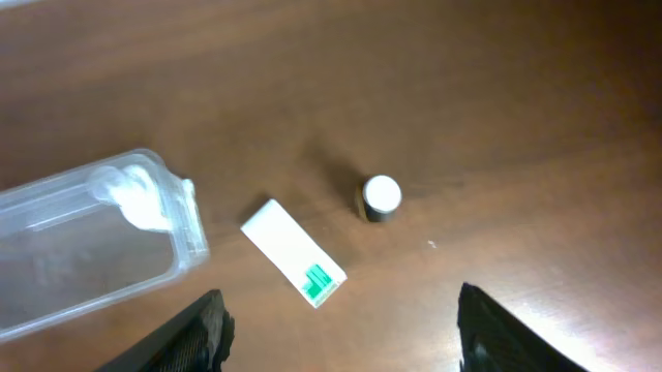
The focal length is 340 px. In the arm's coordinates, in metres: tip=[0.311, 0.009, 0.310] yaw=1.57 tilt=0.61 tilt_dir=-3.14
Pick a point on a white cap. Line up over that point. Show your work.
White cap: at (383, 194)
Where the gripper would land: (330, 260)
Error right in the picture ~ 0.049 m
Error up in the picture ~ 0.065 m
Picture right, in the arm's axes = (cos(yaw), sin(yaw)) = (cos(1.57), sin(1.57)) = (0.001, 1.000)
Picture up, in the arm's axes = (-sin(yaw), cos(yaw)) = (-1.000, 0.001)
Move = error right * picture right + error up * picture up = 0.049 * (0.001, 1.000) + 0.065 * (-1.000, 0.001) = (-0.065, 0.049) m
Target = tip + move = (0.311, 0.009) + (-0.065, 0.049) = (0.246, 0.058) m
Length of the move = sqrt((-0.065)**2 + 0.049**2) = 0.081 m
Lined up before the move (within 0.02 m)? 0.081 >= 0.02, so no
